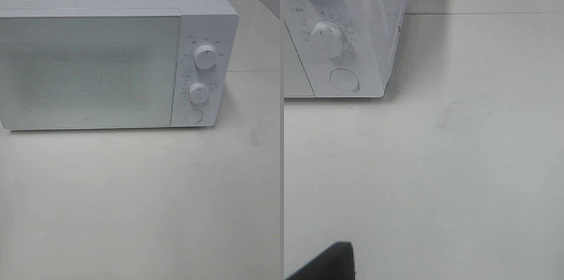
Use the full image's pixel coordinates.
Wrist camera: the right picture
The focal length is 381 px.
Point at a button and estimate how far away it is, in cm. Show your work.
Location: (343, 79)
Edges: (330, 80), (358, 80)
Apparent size = 358 − 330 = 28 px
True size ≈ 3.6 cm
Distance = focal length × true size ÷ apparent size = 381 × 3.6 ÷ 28 = 49.0 cm
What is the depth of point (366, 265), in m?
0.38
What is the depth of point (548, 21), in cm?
66.9
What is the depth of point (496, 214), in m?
0.41
